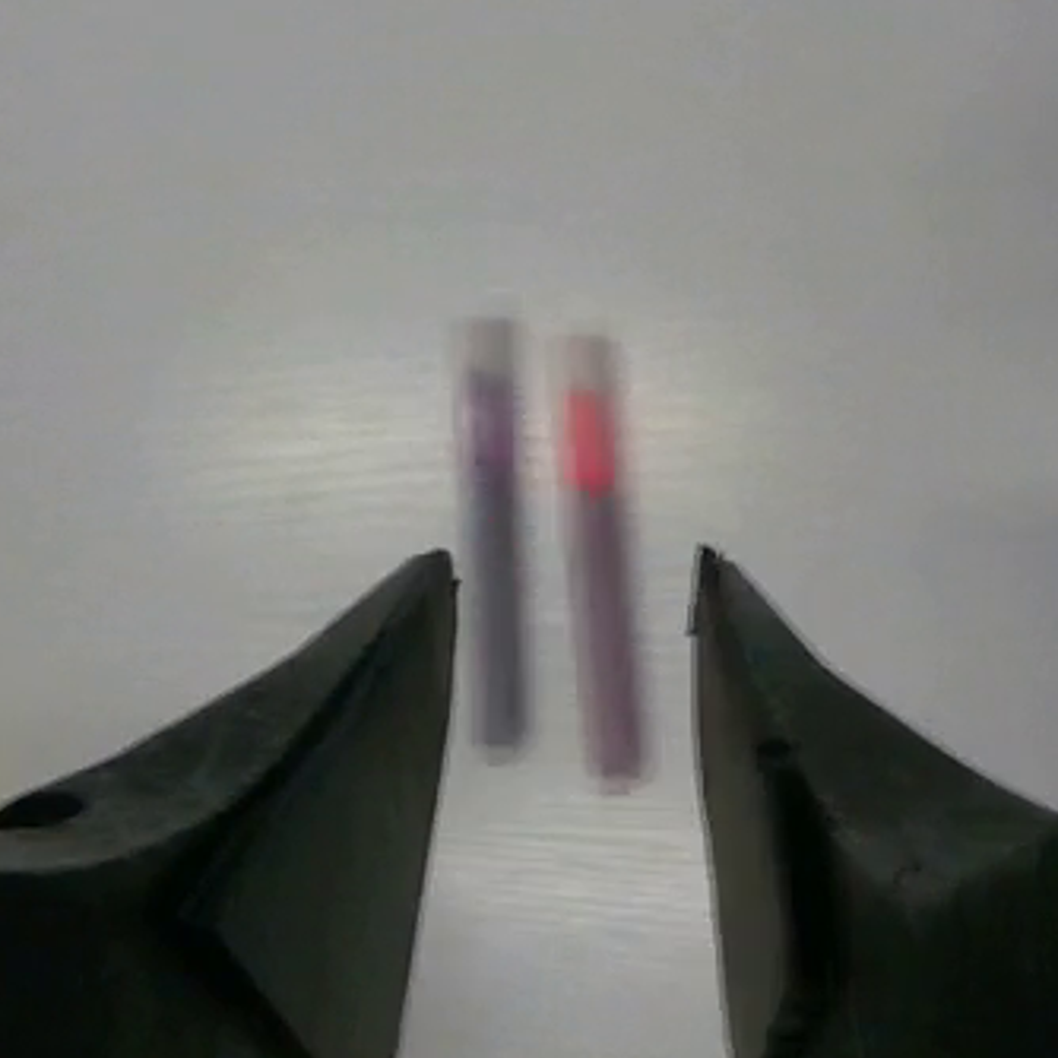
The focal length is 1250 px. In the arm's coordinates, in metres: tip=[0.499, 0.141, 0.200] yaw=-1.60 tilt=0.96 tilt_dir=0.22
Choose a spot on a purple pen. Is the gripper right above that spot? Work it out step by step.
Purple pen: pixel (492, 521)
Spot straight below the gripper: (842, 536)
Offset right in the image ≈ -0.098 m
Offset up in the image ≈ 0.003 m
Image right, in the arm's axes = (cos(yaw), sin(yaw)) = (cos(-1.60), sin(-1.60)) = (-0.029, -1.000)
Image up, in the arm's axes = (-sin(yaw), cos(yaw)) = (1.000, -0.029)
Move = offset right × image right + offset up × image up = -0.098 × (-0.029, -1.000) + 0.003 × (1.000, -0.029) = (0.006, 0.098) m
Target = tip + move = (0.499, 0.141) + (0.006, 0.098) = (0.505, 0.239) m
Distance to move = √(0.006² + 0.098²) = 0.098 m
Lined up (within 0.02 m)? 0.098 ≥ 0.02, so no
